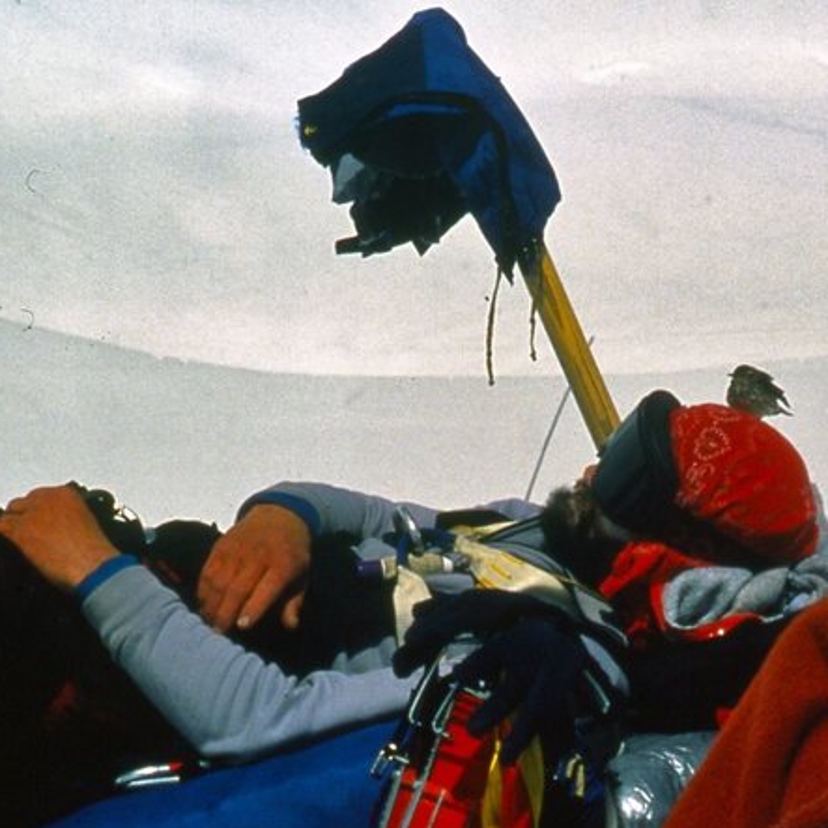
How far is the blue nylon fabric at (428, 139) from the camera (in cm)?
467.8
